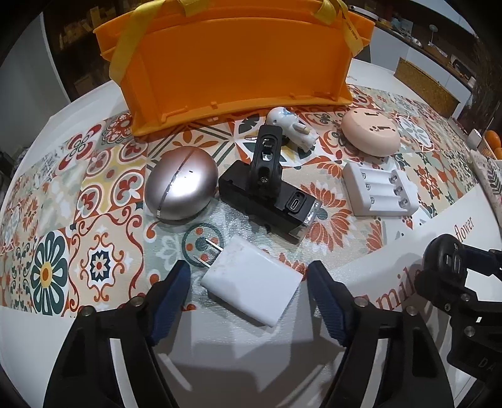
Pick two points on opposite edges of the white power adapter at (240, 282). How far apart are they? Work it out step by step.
Real size ≈ 3.4 cm
Opposite edges: (228, 303), (261, 249)
Size in pixels = √((261 - 228)² + (303 - 249)²) = 63 px
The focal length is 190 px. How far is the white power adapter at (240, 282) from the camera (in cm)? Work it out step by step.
Distance = focal length × real size / size in pixels = 190 × 3.4 / 63 = 10.3 cm
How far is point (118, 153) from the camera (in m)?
0.180
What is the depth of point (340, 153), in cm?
17.6
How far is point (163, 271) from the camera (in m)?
0.120
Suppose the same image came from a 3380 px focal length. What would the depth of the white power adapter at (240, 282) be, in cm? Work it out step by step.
Distance = focal length × real size / size in pixels = 3380 × 3.4 / 63 = 182.4 cm
